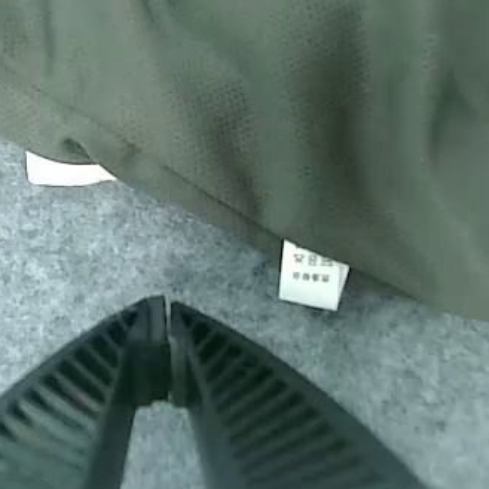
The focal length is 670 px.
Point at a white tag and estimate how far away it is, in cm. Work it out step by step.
Location: (312, 274)
Edge pixels: (279, 269), (344, 286)
Apparent span = √((344 - 279)² + (286 - 269)²) = 67 px
True span ≈ 1.6 cm
Depth = focal length × true span / apparent span = 670 × 1.6 / 67 = 16.0 cm
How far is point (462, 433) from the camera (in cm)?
15.5
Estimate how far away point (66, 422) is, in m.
0.096
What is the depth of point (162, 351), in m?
0.120
